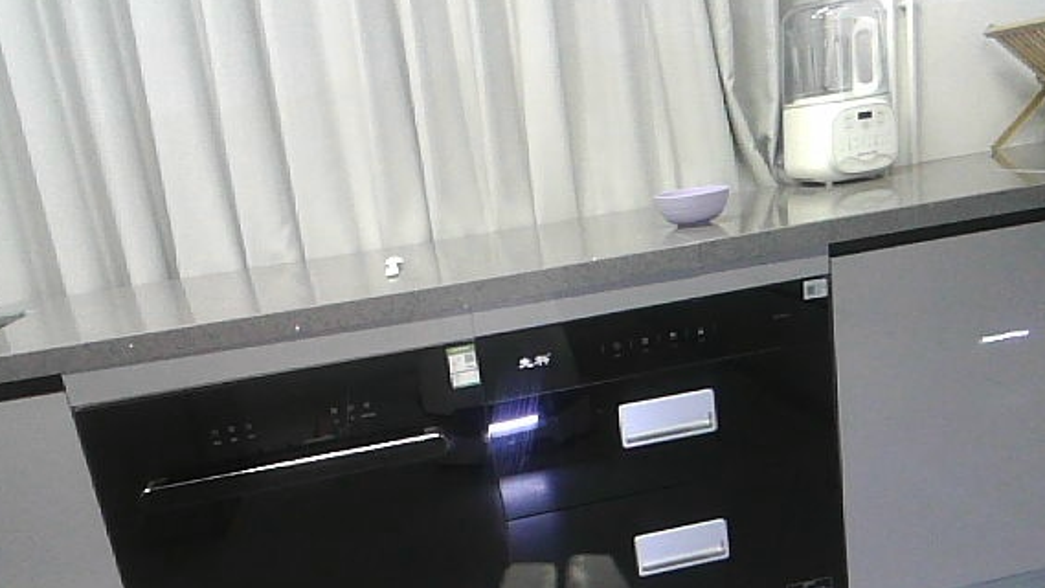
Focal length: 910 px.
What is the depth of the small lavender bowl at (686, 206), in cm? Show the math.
Physical size ≈ 11.5 cm
Opposite edges: (659, 210), (727, 201)
Apparent size = √((727 - 659)² + (210 - 201)²) = 69 px
Depth = focal length × physical size / apparent size = 910 × 11.5 / 69 = 151.7 cm
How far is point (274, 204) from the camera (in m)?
1.906
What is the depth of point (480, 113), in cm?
191.1
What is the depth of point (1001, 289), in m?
1.545
